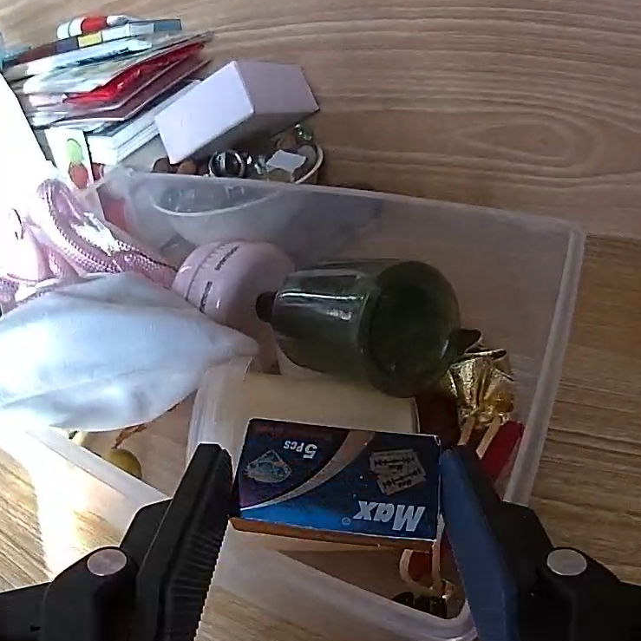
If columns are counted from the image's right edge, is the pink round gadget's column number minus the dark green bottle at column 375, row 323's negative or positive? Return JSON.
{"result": "positive"}
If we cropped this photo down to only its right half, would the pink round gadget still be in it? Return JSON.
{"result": "no"}
